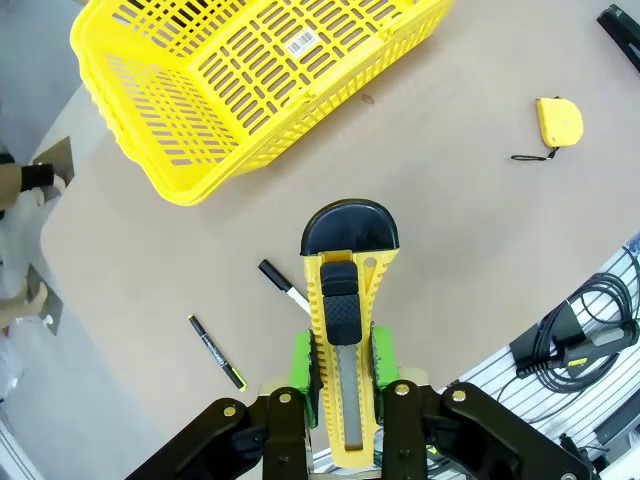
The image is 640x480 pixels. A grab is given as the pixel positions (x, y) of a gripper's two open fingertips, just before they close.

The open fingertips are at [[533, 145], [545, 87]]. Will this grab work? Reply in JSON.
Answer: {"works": false, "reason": "slips"}

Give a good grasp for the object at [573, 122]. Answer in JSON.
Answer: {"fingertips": [[545, 91], [569, 153]]}

